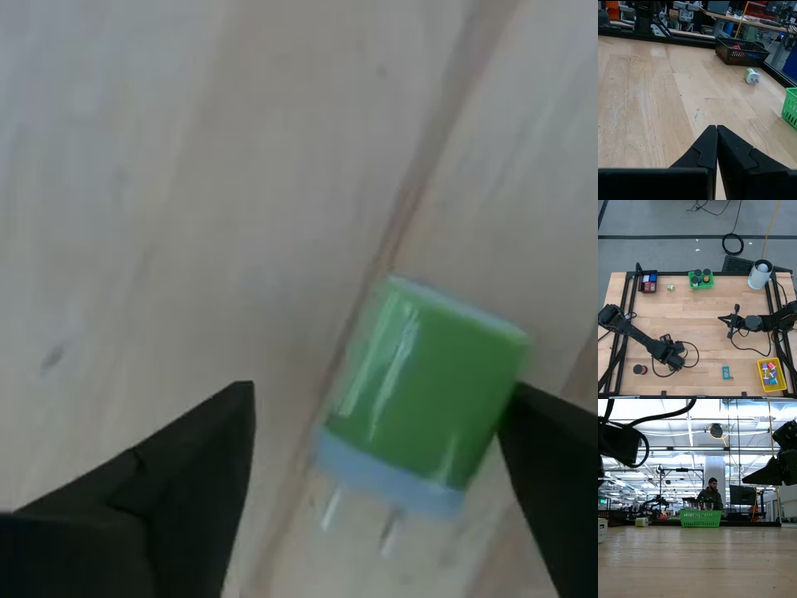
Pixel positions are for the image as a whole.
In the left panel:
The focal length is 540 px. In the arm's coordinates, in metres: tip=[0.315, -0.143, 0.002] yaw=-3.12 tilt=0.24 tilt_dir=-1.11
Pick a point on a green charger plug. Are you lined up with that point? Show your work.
Green charger plug: pixel (424, 407)
Where the gripper would land: (372, 398)
Error right in the picture ≈ 0.009 m
Error up in the picture ≈ 0.005 m
Picture right, in the arm's axes = (cos(yaw), sin(yaw)) = (cos(-3.12), sin(-3.12)) = (-1.000, -0.022)
Picture up, in the arm's axes = (-sin(yaw), cos(yaw)) = (0.022, -1.000)
Move = error right · picture right + error up · picture up = 0.009 · (-1.000, -0.022) + 0.005 · (0.022, -1.000) = (-0.009, -0.005) m
Target = tip + move = (0.315, -0.143) + (-0.009, -0.005) = (0.306, -0.148) m
Distance to move = √((-0.009)² + (-0.005)²) = 0.010 m
Lined up (within 0.02 m)? 0.010 < 0.02, so yes
